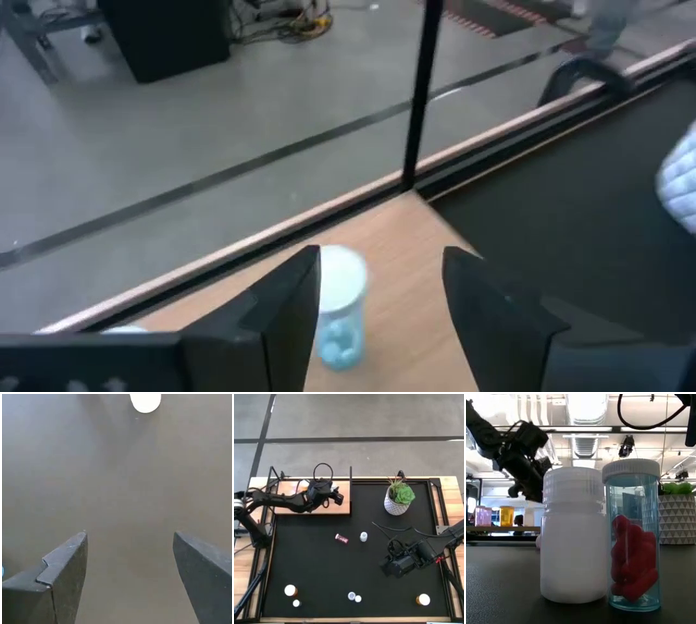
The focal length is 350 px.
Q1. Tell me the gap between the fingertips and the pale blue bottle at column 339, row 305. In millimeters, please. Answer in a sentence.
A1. Distance from the claw tips to the pale blue bottle at column 339, row 305 is estimated at 22 mm.

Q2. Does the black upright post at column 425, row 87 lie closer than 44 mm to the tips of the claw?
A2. nope

